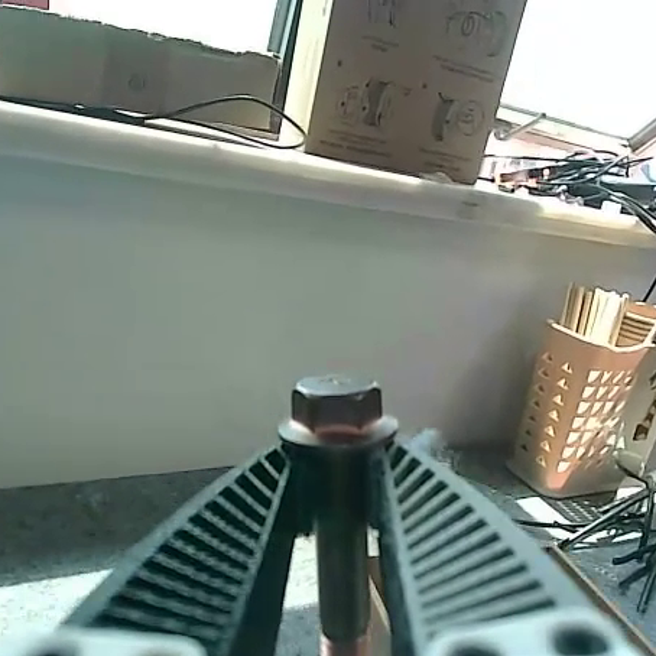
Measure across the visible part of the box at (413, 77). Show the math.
Real span ≈ 19.6 cm
Opposite edges: (296, 57), (501, 92)
Span in pixels = √((501 − 296)² + (92 − 57)²) = 208 px
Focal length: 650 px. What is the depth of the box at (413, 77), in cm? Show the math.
Distance = focal length × real span / span in pixels = 650 × 19.6 / 208 = 61.3 cm
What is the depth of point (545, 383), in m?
0.65
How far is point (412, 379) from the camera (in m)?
0.64
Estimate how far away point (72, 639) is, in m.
0.08
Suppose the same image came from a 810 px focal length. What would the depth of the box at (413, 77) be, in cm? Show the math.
Distance = focal length × real span / span in pixels = 810 × 19.6 / 208 = 76.3 cm
